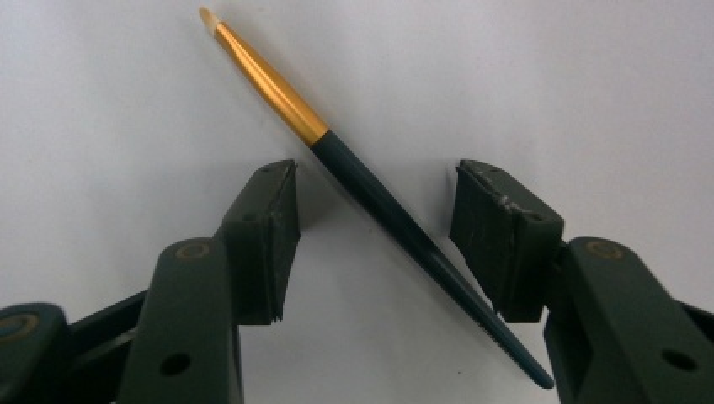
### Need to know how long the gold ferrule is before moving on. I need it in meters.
0.036

